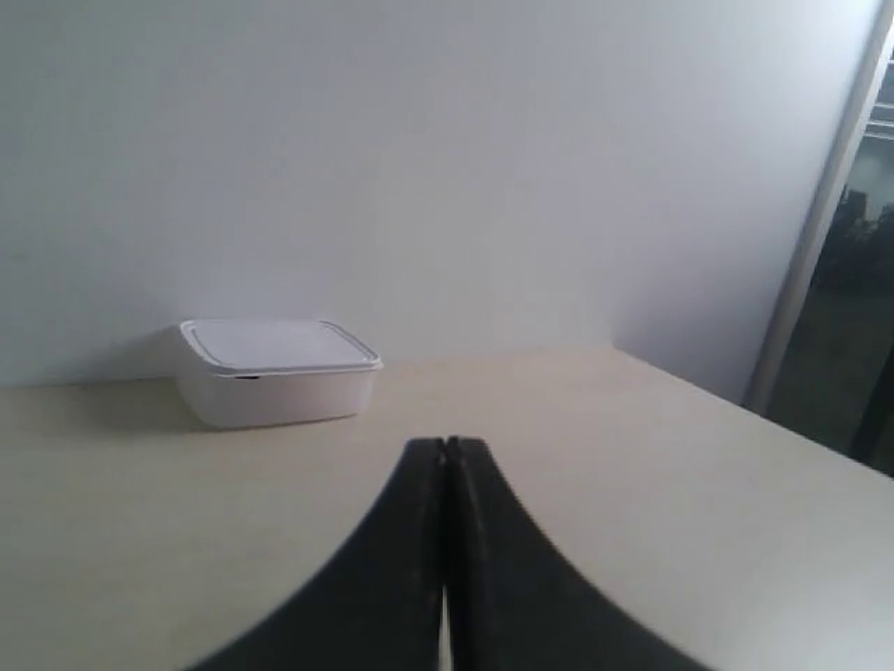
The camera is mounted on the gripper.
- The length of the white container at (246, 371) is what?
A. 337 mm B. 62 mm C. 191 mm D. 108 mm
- C.
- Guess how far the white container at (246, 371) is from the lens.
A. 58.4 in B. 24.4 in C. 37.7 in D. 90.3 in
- B.
